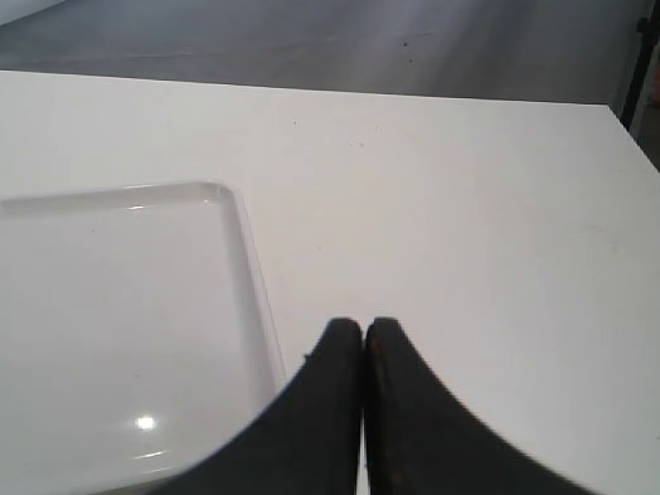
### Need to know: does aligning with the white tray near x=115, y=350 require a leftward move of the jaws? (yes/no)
yes

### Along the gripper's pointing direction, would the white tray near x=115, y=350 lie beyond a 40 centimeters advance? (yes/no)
no

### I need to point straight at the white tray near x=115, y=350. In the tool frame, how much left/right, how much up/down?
13.4 centimeters to the left, then 11.8 centimeters down

